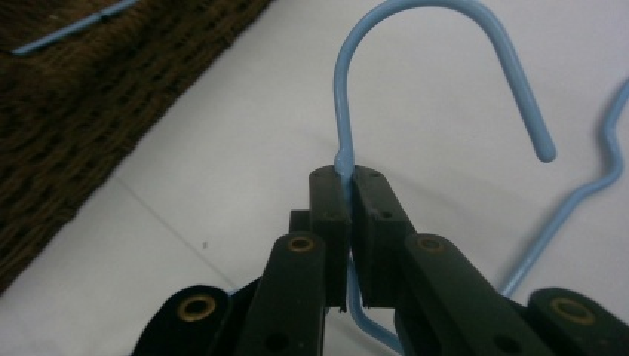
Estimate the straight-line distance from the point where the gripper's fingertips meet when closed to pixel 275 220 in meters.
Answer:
0.066

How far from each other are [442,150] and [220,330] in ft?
0.471

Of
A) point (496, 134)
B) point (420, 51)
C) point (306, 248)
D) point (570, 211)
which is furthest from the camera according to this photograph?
point (420, 51)

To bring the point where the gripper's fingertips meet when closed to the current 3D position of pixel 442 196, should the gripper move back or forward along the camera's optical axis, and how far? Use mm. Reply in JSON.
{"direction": "forward", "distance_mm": 43}

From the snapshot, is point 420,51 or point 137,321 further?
point 420,51

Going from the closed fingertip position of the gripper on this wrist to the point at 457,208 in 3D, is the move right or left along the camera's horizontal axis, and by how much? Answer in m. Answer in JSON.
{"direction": "right", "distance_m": 0.059}

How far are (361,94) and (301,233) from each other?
0.131 meters

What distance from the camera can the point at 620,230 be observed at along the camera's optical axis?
0.439 ft

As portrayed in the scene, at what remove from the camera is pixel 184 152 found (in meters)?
0.200

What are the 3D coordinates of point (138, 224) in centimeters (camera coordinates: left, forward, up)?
(10.2, 18.7, -2.7)

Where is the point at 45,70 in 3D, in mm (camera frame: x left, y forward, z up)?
(123, 147, 50)

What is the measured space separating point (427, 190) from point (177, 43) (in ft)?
0.554

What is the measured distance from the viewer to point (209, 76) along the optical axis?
0.219m

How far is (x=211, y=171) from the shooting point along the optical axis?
0.190 m

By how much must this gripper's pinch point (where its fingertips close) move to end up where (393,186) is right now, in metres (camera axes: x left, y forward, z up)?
(-0.032, 0.050, 0.004)

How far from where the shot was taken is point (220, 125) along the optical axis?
201 millimetres

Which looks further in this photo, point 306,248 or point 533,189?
point 533,189

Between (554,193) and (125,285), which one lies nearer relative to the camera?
(554,193)

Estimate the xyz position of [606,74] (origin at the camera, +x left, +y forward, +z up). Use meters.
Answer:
(-0.147, 0.160, 0.052)

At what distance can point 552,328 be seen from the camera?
5.3 centimetres

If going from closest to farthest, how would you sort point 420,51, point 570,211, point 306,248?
point 306,248
point 570,211
point 420,51

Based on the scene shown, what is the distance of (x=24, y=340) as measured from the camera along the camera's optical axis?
6.89 inches

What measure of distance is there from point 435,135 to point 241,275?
12.3 cm

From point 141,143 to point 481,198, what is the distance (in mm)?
203

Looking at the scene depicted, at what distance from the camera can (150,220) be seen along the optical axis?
18.6cm

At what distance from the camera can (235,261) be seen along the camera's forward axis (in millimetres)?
166
